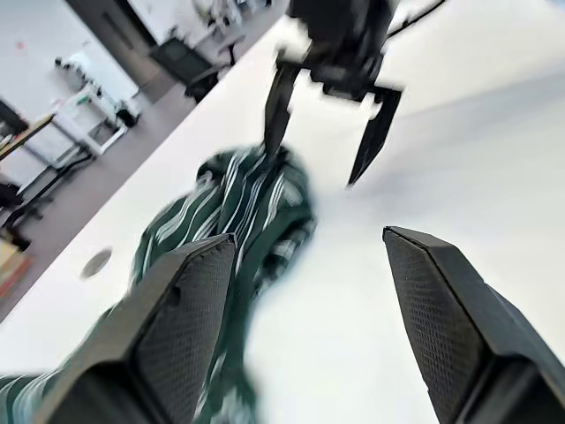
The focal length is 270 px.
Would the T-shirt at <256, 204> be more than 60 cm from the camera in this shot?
Nope
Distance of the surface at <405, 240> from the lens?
From the viewpoint of this photo, the surface at <405, 240> is 8.3 cm away.
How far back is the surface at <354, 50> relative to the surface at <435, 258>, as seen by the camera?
The additional distance from the camera to the surface at <354, 50>, beyond the surface at <435, 258>, is 14.2 cm.
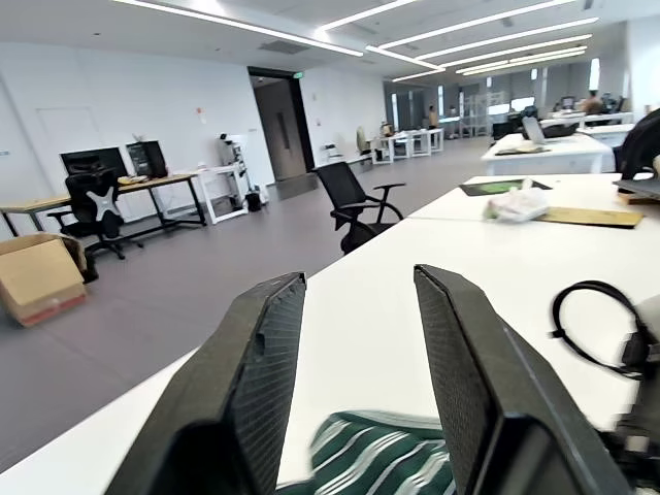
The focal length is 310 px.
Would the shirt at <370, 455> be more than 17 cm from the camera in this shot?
Yep
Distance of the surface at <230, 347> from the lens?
From the viewpoint of this photo, the surface at <230, 347> is 6.1 cm away.
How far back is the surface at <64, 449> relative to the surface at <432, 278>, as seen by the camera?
The additional distance from the camera to the surface at <64, 449>, beyond the surface at <432, 278>, is 25.3 cm.
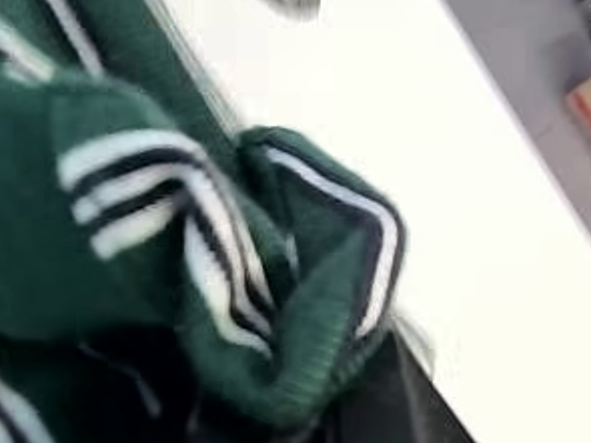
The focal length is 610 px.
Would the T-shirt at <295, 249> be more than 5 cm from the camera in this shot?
Yep
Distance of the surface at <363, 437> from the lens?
From the viewpoint of this photo, the surface at <363, 437> is 6.0 cm away.
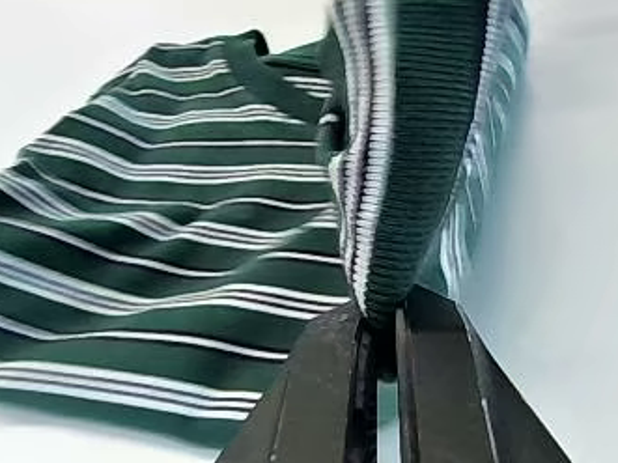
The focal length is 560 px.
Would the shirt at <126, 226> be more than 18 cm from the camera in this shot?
Yep
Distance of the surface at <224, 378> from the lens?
From the viewpoint of this photo, the surface at <224, 378> is 18.5 cm away.
